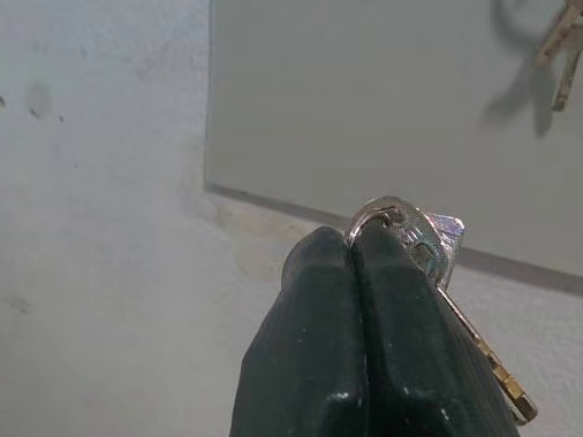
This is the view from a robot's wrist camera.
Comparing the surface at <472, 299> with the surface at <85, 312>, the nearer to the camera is the surface at <472, 299>.
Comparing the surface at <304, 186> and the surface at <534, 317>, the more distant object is the surface at <304, 186>.
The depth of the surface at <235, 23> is 25 cm.
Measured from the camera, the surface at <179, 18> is 26 cm away.
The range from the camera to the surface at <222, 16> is 25 cm.
